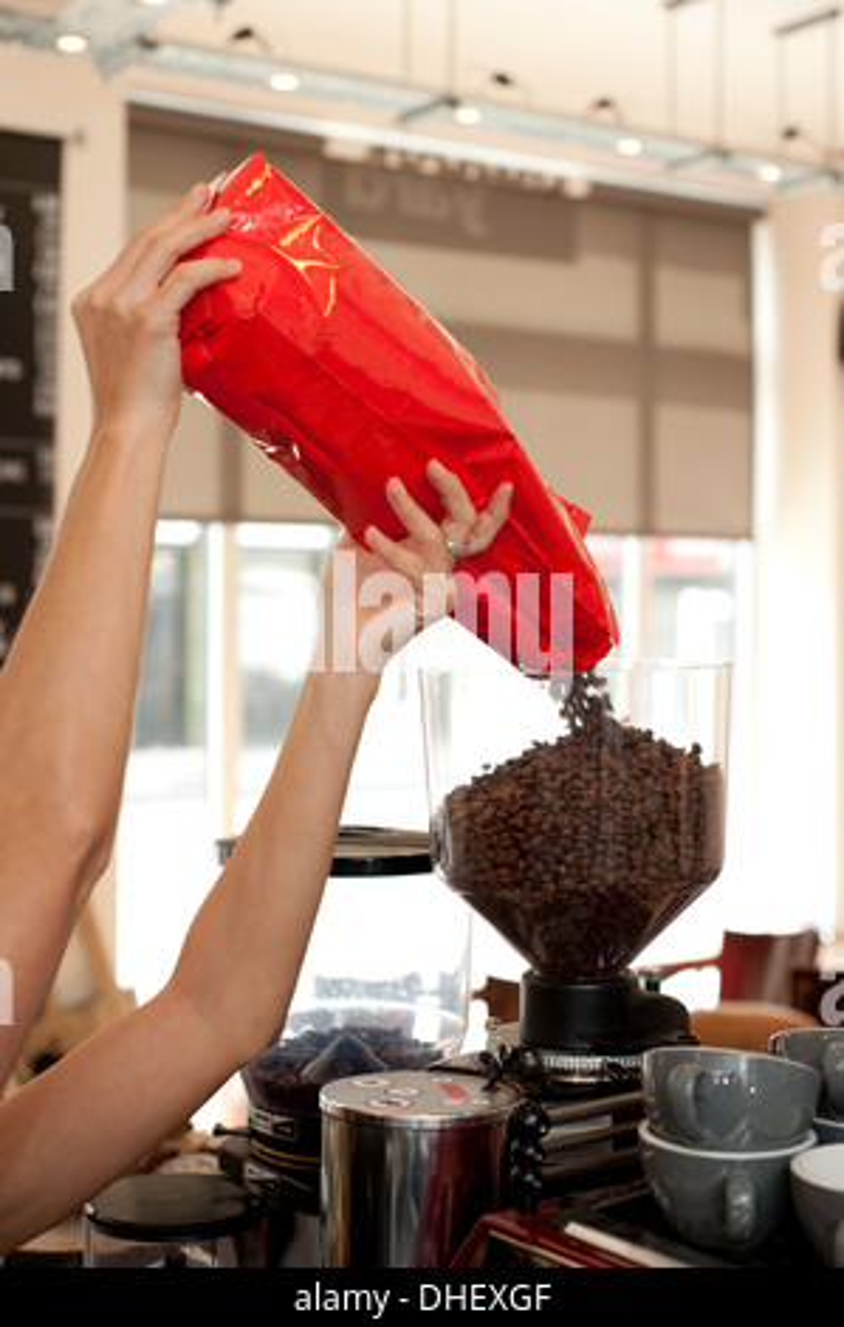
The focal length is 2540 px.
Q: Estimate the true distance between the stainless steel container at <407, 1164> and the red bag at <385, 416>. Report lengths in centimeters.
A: The stainless steel container at <407, 1164> and the red bag at <385, 416> are 42.4 centimeters apart.
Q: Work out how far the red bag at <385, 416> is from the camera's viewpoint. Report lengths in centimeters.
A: Along the camera's viewing axis, the red bag at <385, 416> is 142.5 centimeters out.
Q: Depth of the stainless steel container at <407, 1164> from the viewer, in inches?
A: The stainless steel container at <407, 1164> appears at a camera distance of 56.9 inches.
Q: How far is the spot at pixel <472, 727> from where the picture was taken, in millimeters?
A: The spot at pixel <472, 727> is at a depth of 1591 millimeters.
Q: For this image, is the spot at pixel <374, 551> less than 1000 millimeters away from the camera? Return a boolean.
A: False
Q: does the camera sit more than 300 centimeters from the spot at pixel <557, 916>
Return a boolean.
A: False
